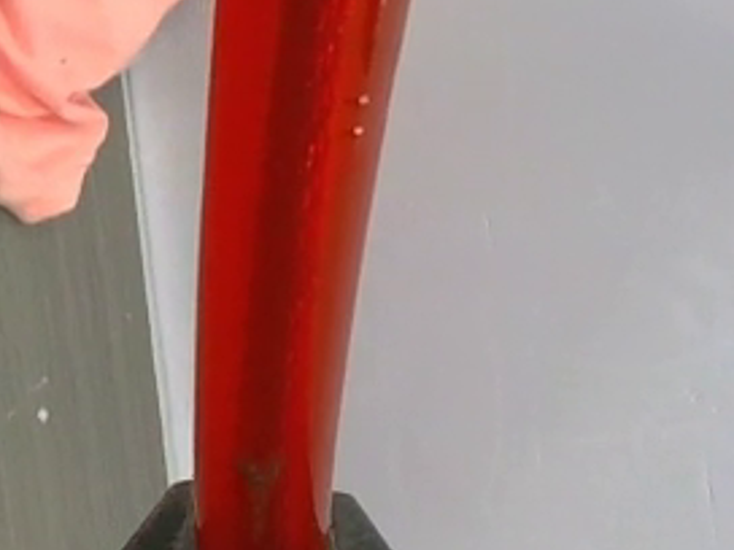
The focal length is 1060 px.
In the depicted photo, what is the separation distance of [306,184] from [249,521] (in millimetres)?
34

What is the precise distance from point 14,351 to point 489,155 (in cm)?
28.0

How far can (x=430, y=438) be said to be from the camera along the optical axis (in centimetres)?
62.6

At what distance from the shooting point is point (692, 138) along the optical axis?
555 mm

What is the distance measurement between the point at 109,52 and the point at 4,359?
0.174 metres

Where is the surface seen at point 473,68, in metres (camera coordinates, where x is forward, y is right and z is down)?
(0.597, 0.057, -0.111)

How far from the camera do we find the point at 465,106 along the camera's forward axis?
601 mm

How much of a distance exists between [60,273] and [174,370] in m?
0.118

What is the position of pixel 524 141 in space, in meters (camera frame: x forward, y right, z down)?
(0.589, 0.084, -0.070)

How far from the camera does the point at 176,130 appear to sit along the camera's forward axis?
67.4 centimetres

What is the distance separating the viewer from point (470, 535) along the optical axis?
2.037ft

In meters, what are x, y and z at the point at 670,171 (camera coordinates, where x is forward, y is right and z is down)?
(0.560, 0.153, -0.051)

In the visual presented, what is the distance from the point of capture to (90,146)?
23.26 inches

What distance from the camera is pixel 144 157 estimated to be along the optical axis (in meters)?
0.687

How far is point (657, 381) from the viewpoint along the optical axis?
570 millimetres

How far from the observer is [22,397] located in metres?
0.559
